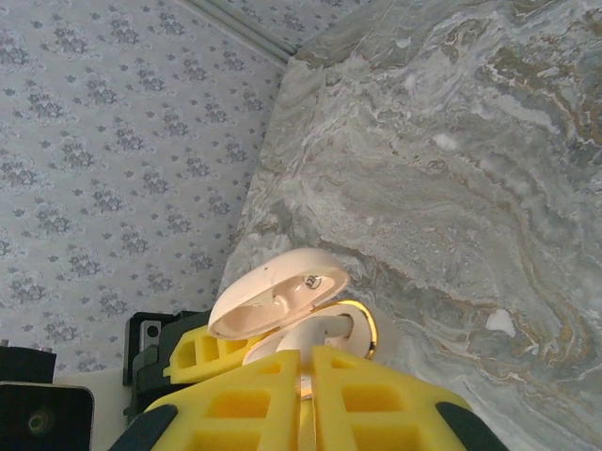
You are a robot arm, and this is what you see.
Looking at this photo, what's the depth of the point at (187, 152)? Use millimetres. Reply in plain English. Looking through the camera, the point at (187, 152) is about 708 mm away.
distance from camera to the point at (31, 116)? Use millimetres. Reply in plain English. The point at (31, 116) lies at roughly 575 mm from the camera.
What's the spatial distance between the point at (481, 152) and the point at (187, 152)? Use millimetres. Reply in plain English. A straight line from the point at (481, 152) to the point at (187, 152) would be 546 mm long.
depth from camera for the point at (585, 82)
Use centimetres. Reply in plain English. The point at (585, 82) is at a depth of 27.0 cm.
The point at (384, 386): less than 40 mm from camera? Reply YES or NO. NO
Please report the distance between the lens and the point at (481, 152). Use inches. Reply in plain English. The point at (481, 152) is at a depth of 12.7 in.
